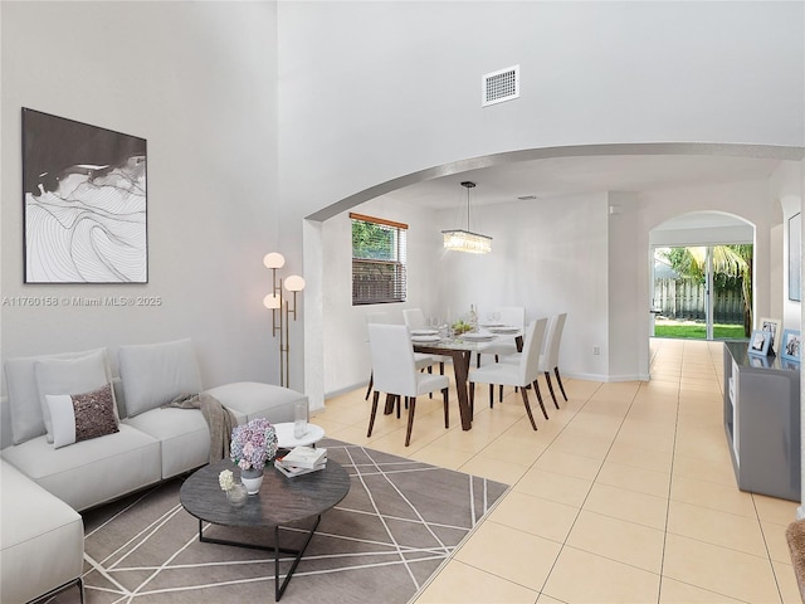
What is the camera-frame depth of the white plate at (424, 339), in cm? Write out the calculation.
Edges: (410, 338), (441, 338)
True size across the line of sight ≈ 32.4 cm
Size in the image = 441 - 410 = 31 px
Focal length ≈ 440 px
Depth = focal length * true size / size in the image = 440 * 32.4 / 31 = 459.9 cm
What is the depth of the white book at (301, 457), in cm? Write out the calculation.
Edges: (282, 458), (325, 461)
True size across the line of sight ≈ 23.2 cm
Size in the image = sqrt((325 - 282)^2 + (461 - 458)^2) = 43 px
Depth = focal length * true size / size in the image = 440 * 23.2 / 43 = 237.4 cm
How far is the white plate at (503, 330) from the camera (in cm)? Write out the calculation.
Edges: (489, 329), (521, 329)
True size across the line of sight ≈ 38.9 cm
Size in the image = 521 - 489 = 32 px
Depth = focal length * true size / size in the image = 440 * 38.9 / 32 = 534.9 cm
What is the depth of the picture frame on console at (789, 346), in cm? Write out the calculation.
Edges: (793, 329), (790, 361)
True size across the line of sight ≈ 22.7 cm
Size in the image = sqrt((793 - 790)^2 + (361 - 329)^2) = 32 px
Depth = focal length * true size / size in the image = 440 * 22.7 / 32 = 312.1 cm
